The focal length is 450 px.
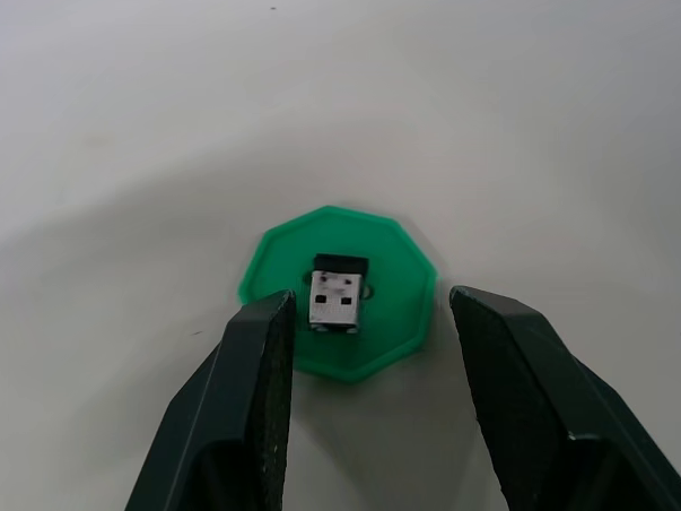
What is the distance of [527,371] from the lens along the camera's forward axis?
0.07 metres

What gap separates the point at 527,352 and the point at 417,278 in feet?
0.17

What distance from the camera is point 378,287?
0.384 ft

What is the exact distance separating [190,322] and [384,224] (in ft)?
0.20

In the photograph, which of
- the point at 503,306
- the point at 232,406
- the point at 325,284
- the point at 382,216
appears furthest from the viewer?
the point at 382,216

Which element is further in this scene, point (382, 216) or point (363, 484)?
point (382, 216)

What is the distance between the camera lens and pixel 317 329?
10.9 cm

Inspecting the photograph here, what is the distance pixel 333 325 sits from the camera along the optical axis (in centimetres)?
10.6

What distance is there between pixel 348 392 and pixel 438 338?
2.7 cm

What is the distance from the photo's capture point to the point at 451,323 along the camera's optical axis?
0.12 metres

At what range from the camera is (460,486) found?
0.09m

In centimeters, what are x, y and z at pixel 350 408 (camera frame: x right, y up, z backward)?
(0.2, -3.6, -10.5)

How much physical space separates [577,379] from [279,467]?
4.9 cm

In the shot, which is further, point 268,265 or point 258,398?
point 268,265

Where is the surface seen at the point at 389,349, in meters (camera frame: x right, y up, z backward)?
(0.012, -0.023, -0.109)

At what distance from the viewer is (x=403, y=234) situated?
0.12m

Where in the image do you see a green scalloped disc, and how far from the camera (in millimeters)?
(339, 293), 108 millimeters

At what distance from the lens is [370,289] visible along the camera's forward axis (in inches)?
4.57
